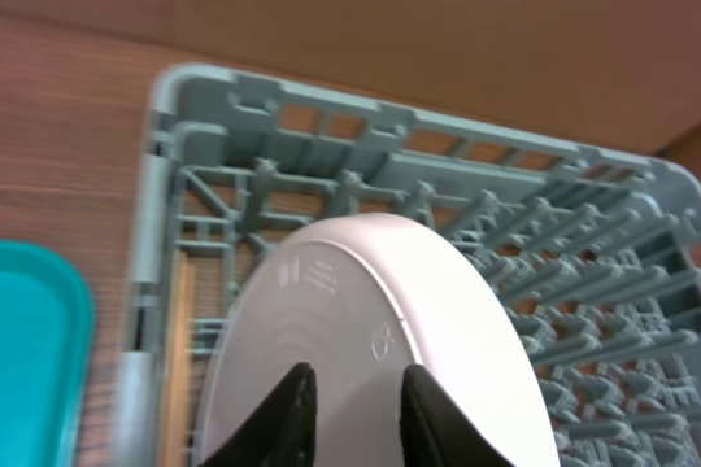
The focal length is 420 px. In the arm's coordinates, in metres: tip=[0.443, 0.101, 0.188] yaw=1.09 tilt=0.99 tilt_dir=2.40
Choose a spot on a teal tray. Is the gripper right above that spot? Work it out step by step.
Teal tray: pixel (18, 304)
Spot straight below the gripper: (238, 434)
Offset right in the image ≈ -0.133 m
Offset up in the image ≈ 0.063 m
Image right, in the arm's axes = (cos(yaw), sin(yaw)) = (cos(1.09), sin(1.09)) = (0.462, 0.887)
Image up, in the arm's axes = (-sin(yaw), cos(yaw)) = (-0.887, 0.462)
Move = offset right × image right + offset up × image up = -0.133 × (0.462, 0.887) + 0.063 × (-0.887, 0.462) = (-0.117, -0.089) m
Target = tip + move = (0.443, 0.101) + (-0.117, -0.089) = (0.326, 0.012) m
Length of the move = √((-0.117)² + (-0.089)²) = 0.147 m
Lined up (within 0.02 m)? 0.147 ≥ 0.02, so no
